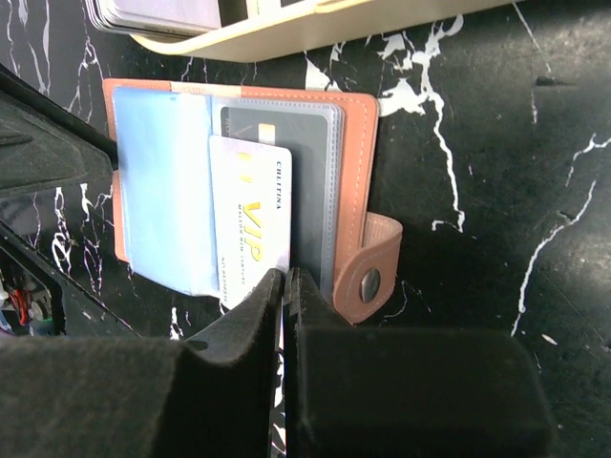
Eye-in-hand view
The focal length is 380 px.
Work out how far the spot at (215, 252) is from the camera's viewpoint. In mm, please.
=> 175 mm, roughly.
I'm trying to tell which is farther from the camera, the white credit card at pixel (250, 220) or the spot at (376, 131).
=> I'd go with the white credit card at pixel (250, 220).
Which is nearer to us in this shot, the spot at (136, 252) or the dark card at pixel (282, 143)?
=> The dark card at pixel (282, 143) is the nearer one.
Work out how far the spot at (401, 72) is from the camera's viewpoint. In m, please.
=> 0.120 m, roughly.
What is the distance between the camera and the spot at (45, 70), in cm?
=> The spot at (45, 70) sits about 23.4 cm away.
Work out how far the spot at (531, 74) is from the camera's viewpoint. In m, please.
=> About 0.102 m from the camera.
